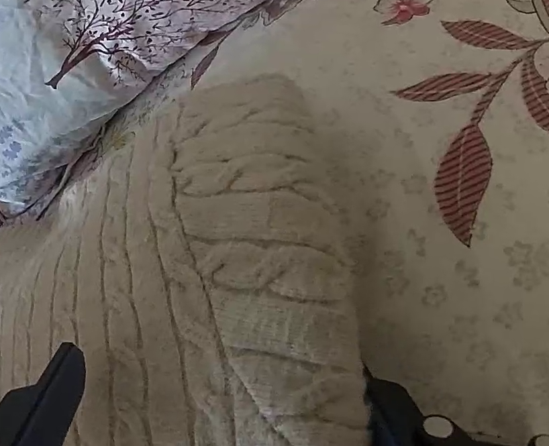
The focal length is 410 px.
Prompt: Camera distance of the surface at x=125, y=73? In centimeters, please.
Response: Roughly 21.7 centimeters.

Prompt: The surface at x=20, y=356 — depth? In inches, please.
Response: About 5.5 inches.

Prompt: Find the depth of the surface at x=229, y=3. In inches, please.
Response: I'd estimate 7.6 inches.

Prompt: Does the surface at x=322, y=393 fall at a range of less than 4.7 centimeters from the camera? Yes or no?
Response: no

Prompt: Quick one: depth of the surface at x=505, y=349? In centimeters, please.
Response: That's 9.6 centimeters.

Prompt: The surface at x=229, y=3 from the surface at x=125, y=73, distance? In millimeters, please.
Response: About 73 millimeters, straight-line.

